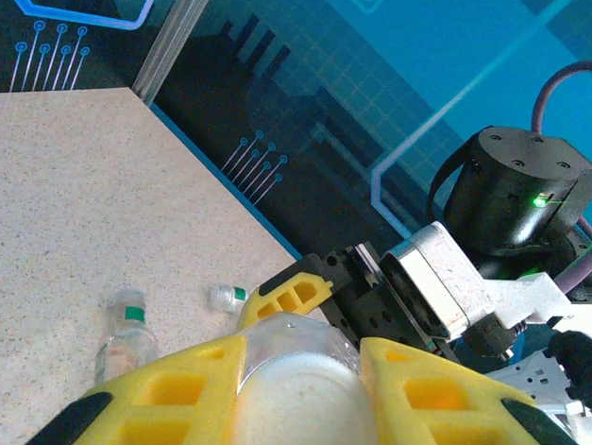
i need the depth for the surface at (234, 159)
83.2 cm

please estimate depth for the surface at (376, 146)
70.2 cm

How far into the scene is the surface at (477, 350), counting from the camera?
14.3 cm

